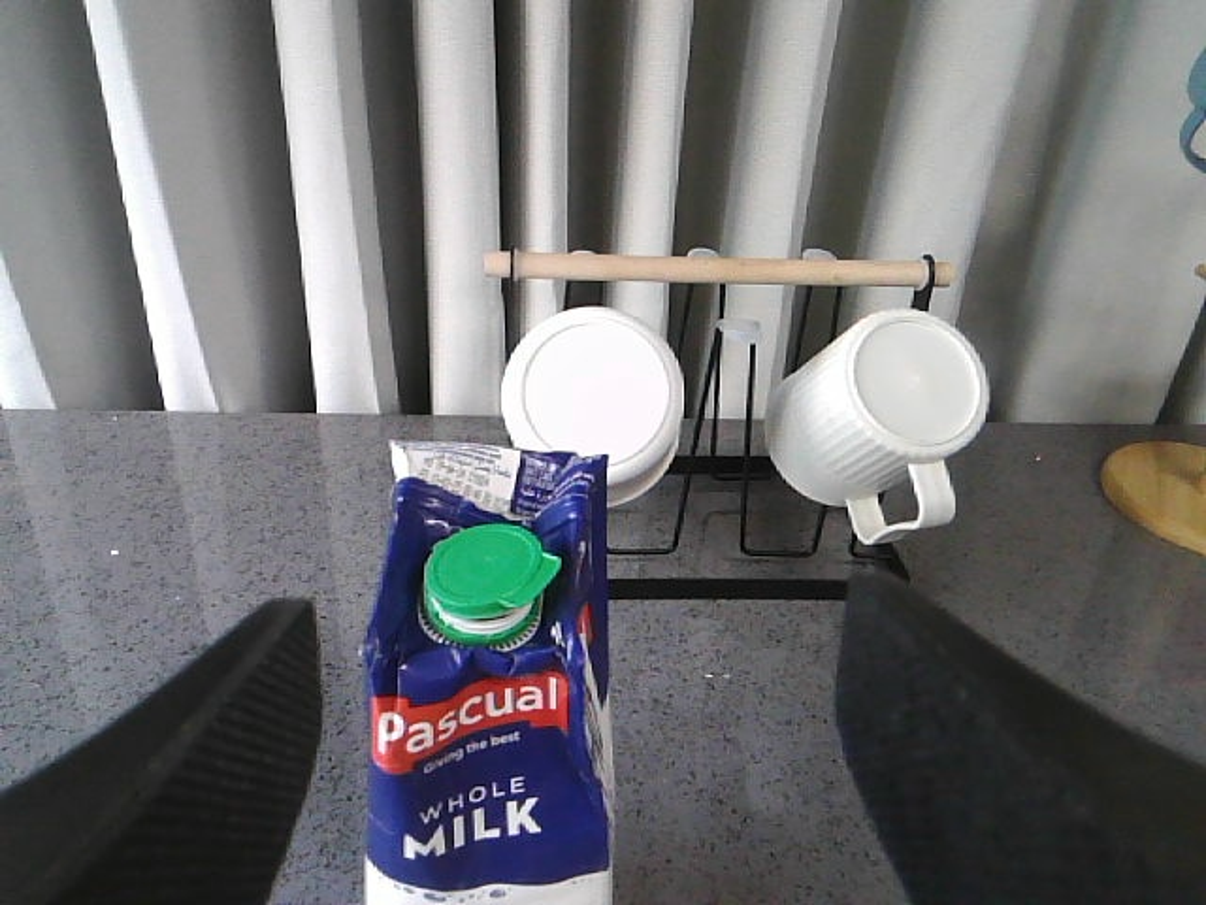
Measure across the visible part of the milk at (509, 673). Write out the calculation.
Real size ~ 6.1 cm
Endpoints: (366, 673), (609, 673)
Size in pixels = 609 - 366 = 243 px
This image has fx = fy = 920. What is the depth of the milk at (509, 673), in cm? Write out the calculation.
Depth = focal length * real size / size in pixels = 920 * 6.1 / 243 = 23.1 cm
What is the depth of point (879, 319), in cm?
43.7
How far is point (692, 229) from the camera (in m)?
0.63
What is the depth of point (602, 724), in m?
0.24
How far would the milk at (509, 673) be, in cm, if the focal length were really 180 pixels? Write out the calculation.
Depth = focal length * real size / size in pixels = 180 * 6.1 / 243 = 4.5 cm
